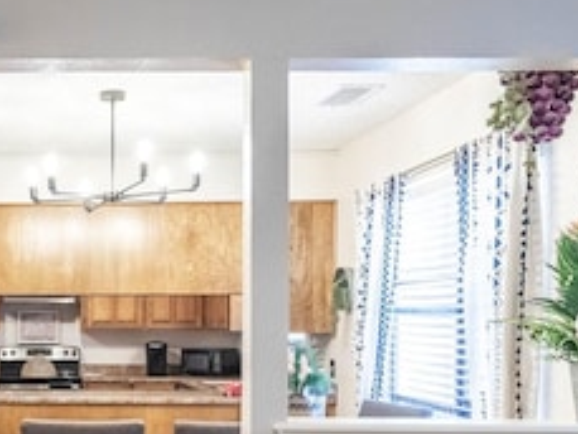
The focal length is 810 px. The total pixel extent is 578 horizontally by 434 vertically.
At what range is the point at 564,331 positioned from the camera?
261cm

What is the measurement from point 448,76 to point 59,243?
279 centimetres

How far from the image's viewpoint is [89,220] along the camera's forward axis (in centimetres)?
560

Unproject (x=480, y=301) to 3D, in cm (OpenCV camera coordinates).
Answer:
(82, 39, 393)

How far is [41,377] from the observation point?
18.6 ft

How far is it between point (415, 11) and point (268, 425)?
4.14 ft

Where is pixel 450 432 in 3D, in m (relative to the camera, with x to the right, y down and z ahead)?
(0.44, 0.62, 2.44)

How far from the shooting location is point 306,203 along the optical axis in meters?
5.84

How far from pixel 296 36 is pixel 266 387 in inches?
40.1

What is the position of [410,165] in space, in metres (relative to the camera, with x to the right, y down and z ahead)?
(0.61, -0.27, 4.77)

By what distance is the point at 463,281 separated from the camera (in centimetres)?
407

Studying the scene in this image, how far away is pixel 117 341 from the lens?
6.13 meters

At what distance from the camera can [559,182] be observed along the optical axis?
3.37m

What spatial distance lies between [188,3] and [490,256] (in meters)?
1.94

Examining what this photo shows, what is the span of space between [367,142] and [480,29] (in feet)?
9.39

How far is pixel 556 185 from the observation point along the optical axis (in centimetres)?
339

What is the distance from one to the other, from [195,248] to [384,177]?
55.7 inches

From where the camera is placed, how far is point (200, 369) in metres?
6.01

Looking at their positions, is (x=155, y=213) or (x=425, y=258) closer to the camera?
(x=425, y=258)
